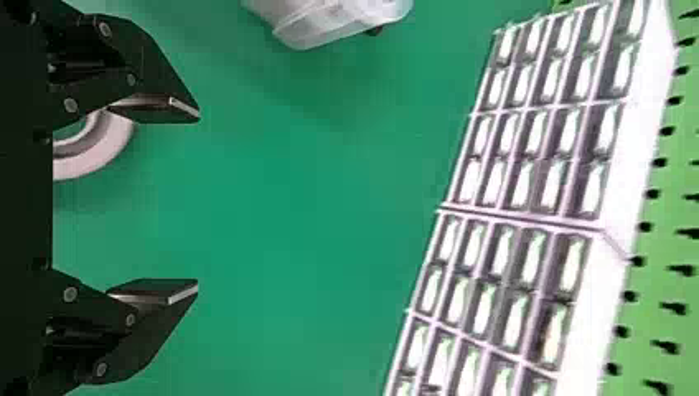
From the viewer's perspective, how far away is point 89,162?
0.24 m

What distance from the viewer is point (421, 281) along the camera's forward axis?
539 millimetres

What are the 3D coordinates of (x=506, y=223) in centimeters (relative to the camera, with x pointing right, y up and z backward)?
(20.9, -3.0, -47.5)

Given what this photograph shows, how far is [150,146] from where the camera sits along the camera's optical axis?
30.6 centimetres

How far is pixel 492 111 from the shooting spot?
56.3 centimetres

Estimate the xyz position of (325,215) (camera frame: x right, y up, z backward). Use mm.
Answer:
(-31, -17, -431)

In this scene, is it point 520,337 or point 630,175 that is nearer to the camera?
point 520,337

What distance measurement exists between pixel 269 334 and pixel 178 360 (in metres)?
0.10

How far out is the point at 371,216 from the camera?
48.0 centimetres

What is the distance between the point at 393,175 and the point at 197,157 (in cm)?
26.2

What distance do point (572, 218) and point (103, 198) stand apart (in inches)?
19.23

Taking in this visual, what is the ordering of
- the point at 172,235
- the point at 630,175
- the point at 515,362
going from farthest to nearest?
1. the point at 630,175
2. the point at 515,362
3. the point at 172,235

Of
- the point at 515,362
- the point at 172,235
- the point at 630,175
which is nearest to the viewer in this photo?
the point at 172,235

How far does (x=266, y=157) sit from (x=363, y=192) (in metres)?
0.14

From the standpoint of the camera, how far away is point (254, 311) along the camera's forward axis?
386 millimetres

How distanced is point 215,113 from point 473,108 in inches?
16.79

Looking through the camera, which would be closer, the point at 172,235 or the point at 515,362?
the point at 172,235

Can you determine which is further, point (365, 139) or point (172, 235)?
point (365, 139)

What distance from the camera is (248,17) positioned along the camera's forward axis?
1.135 ft

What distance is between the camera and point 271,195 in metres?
0.38

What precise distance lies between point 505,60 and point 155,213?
0.55 m

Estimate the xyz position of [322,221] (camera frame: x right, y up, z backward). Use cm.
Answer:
(-3.5, -2.5, -42.9)

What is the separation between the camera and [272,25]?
13.95 inches
